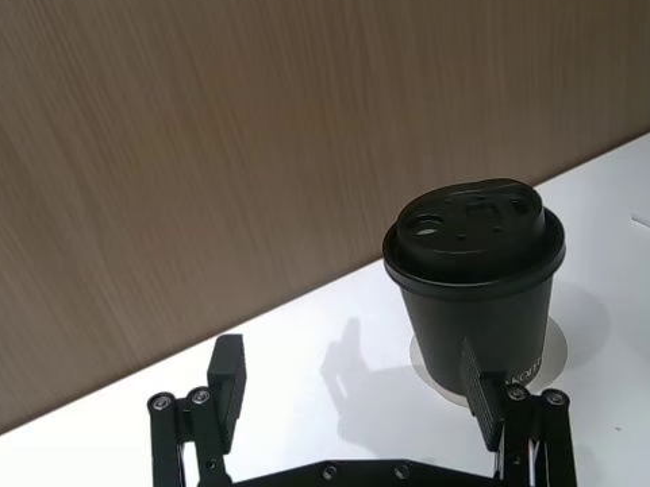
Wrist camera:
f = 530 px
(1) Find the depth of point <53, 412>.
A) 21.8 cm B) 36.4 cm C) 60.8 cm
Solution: B) 36.4 cm
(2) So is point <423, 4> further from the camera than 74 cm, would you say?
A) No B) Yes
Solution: A) No
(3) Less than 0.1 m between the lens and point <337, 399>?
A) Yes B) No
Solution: B) No
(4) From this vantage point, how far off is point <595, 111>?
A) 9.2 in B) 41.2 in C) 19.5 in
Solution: C) 19.5 in
